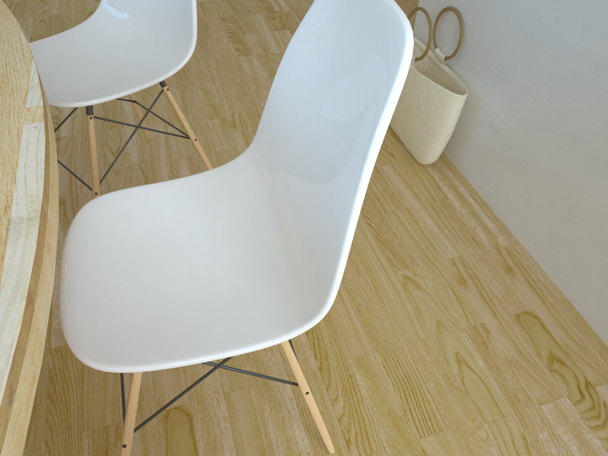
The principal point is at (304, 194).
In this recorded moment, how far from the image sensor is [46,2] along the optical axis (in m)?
2.82

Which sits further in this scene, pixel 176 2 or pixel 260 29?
pixel 260 29

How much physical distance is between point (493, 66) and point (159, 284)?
1.18 meters

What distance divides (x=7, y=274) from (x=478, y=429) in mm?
1026

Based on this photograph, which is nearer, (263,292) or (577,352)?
(263,292)

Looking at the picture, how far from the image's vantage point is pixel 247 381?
1226 millimetres

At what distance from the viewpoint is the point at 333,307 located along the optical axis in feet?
4.56

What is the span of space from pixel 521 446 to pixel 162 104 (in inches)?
66.0

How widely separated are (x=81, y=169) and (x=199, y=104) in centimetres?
54

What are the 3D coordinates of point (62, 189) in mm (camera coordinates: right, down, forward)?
(-785, -19, 1706)

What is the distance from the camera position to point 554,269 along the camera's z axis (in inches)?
57.6

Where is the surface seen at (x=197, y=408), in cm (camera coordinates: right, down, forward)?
(-24, 48, 117)

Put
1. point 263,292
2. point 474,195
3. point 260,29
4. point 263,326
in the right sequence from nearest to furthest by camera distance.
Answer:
1. point 263,326
2. point 263,292
3. point 474,195
4. point 260,29

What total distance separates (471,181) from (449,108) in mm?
292

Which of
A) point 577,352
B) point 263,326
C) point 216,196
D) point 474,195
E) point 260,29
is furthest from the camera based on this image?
point 260,29

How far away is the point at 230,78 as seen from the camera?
2.27 meters

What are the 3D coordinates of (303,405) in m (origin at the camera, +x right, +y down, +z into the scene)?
(0.00, 0.48, 1.19)

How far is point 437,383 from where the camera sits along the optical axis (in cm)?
124

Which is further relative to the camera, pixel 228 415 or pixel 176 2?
pixel 176 2

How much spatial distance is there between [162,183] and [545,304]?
1.06 meters

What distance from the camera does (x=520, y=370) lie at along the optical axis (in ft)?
4.16

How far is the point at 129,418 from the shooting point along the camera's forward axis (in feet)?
2.91

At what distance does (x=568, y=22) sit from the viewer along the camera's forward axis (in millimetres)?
1259
